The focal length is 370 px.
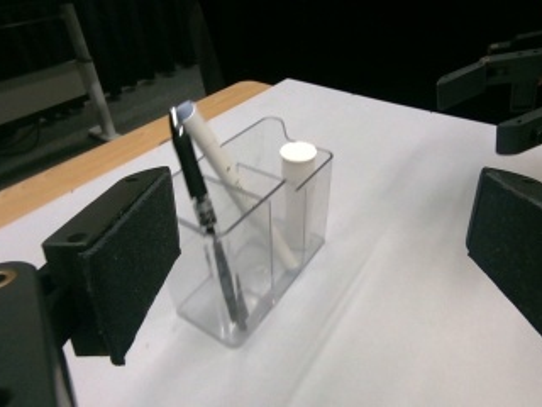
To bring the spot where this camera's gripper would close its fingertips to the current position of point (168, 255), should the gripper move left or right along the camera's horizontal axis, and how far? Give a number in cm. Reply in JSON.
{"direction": "left", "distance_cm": 4.4}

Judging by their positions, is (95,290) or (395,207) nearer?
(95,290)

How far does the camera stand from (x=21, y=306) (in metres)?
0.058

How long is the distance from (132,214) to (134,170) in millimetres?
362

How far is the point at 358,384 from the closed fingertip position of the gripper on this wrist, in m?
0.158

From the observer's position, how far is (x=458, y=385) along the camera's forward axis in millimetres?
214

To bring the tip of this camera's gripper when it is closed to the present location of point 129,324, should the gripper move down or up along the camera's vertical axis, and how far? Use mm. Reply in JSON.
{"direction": "down", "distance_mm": 24}

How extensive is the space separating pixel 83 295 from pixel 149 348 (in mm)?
202

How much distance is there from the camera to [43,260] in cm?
31.6

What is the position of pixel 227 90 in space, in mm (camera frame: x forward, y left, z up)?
(660, 75, 200)

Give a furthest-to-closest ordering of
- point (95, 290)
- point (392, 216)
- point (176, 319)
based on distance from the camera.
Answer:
point (392, 216) → point (176, 319) → point (95, 290)

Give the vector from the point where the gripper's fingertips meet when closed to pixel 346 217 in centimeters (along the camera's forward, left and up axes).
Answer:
(23.5, -5.4, -1.2)

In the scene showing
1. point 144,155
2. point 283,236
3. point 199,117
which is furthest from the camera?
point 144,155

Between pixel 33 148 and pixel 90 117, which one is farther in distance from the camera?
pixel 90 117

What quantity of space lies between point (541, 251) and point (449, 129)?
0.454m

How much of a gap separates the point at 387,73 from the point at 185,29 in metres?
2.049

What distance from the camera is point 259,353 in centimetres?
24.1

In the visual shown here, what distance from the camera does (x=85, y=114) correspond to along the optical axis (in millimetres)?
2094

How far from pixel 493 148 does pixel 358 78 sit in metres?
0.592

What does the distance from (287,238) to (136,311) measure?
0.550 feet

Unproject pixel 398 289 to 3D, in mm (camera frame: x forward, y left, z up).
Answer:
(275, -98, -65)

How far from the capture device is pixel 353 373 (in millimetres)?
225

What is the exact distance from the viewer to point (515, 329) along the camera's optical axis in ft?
0.791

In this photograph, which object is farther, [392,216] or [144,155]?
[144,155]

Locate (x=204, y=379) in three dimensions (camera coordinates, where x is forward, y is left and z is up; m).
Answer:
(0.230, 0.041, -0.108)

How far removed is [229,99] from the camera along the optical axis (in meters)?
0.629

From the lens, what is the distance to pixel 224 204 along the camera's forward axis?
24.2cm
